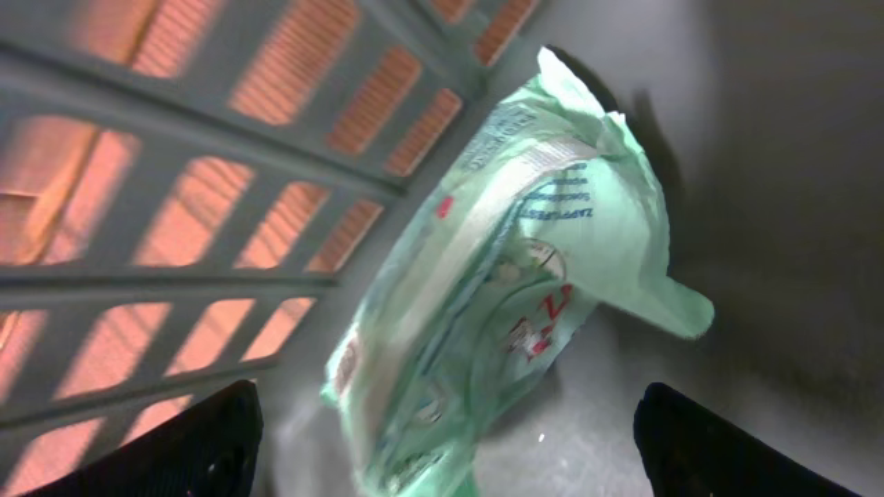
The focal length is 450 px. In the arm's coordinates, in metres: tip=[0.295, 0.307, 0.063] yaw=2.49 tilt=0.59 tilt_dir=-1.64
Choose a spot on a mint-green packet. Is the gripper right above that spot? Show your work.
Mint-green packet: at (532, 242)
Going straight down, the gripper lands at: (461, 391)
Gap right in the image ≈ 0.018 m
Gap up in the image ≈ 0.036 m
Image right, in the arm's axes = (cos(yaw), sin(yaw)) = (cos(2.49), sin(2.49)) = (-0.795, 0.606)
Image up, in the arm's axes = (-sin(yaw), cos(yaw)) = (-0.606, -0.795)
Move = gap right * image right + gap up * image up = 0.018 * (-0.795, 0.606) + 0.036 * (-0.606, -0.795) = (-0.036, -0.018) m
Target = tip + move = (0.295, 0.307) + (-0.036, -0.018) = (0.259, 0.289) m
Distance to move = sqrt((-0.036)^2 + (-0.018)^2) = 0.040 m
Lined up (within 0.02 m)? 0.040 >= 0.02, so no
